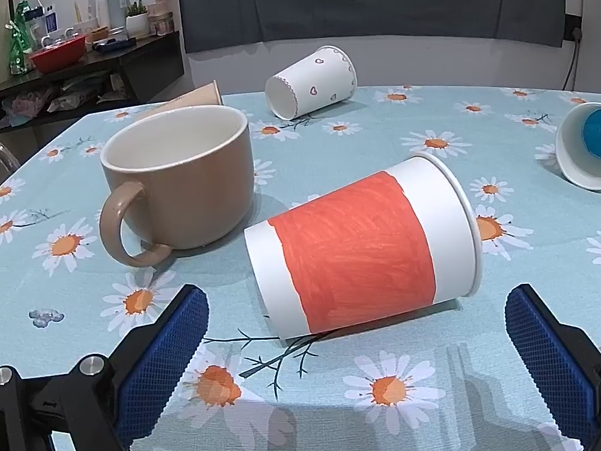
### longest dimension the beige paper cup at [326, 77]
11 centimetres.

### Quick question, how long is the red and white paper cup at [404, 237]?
9 centimetres.

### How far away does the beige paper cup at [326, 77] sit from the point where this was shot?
41 centimetres.

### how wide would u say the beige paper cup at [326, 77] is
6 centimetres.

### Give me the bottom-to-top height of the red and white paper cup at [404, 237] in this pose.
7 centimetres.

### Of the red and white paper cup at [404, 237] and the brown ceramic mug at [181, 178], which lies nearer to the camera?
The red and white paper cup.

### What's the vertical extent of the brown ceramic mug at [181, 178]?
7 centimetres.

